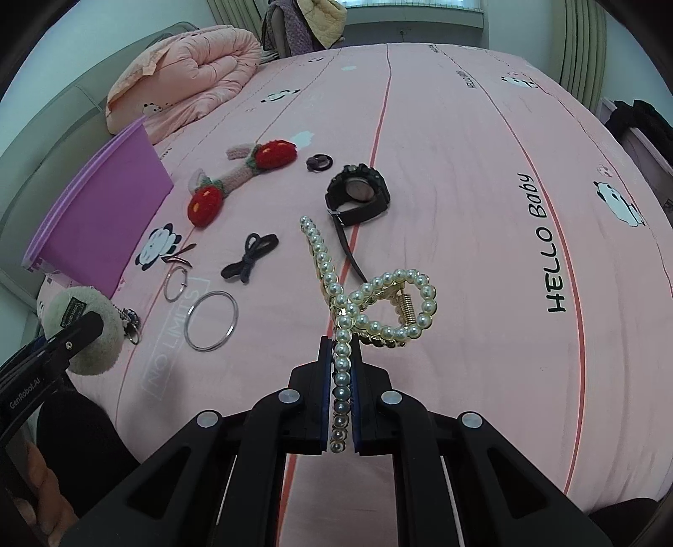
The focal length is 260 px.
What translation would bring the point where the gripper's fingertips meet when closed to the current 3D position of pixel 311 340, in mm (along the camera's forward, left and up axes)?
(91, 25, -10)

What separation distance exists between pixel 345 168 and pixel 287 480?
0.30m

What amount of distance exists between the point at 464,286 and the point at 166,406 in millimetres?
322

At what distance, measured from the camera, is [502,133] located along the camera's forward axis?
1.055 ft

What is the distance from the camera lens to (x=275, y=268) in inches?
10.63

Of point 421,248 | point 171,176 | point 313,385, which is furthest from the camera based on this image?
point 171,176

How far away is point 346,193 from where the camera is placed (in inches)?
11.34

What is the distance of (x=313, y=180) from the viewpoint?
336 mm

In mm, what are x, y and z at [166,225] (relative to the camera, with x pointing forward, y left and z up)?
(375, 304, 108)

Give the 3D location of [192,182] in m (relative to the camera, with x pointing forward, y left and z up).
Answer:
(0.387, 0.265, 0.188)

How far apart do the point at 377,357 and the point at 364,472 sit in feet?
0.31

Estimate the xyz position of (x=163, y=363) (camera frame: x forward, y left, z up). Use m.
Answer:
(0.236, 0.199, -0.087)

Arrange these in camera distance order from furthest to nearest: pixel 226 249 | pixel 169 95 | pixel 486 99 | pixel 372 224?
pixel 169 95 → pixel 486 99 → pixel 226 249 → pixel 372 224

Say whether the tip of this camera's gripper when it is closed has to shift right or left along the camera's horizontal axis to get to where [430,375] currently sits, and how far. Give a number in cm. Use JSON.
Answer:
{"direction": "right", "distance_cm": 7.1}

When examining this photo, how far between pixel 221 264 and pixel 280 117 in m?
0.43

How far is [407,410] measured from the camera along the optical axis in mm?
68

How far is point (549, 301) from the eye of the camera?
0.610 feet

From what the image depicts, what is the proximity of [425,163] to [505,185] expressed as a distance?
11.4 centimetres

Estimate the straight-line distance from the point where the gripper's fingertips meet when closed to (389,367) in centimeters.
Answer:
8.2

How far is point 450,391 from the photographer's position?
0.17 meters

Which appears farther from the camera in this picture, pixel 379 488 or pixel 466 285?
pixel 466 285

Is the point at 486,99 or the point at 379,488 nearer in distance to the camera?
the point at 379,488

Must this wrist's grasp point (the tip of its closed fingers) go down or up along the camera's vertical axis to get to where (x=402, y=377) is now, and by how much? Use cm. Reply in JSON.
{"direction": "down", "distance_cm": 3.4}

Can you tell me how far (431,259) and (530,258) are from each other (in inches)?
4.36

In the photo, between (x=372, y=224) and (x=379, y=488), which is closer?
(x=379, y=488)

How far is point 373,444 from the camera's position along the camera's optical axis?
0.06 m

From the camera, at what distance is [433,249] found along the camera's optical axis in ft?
0.78
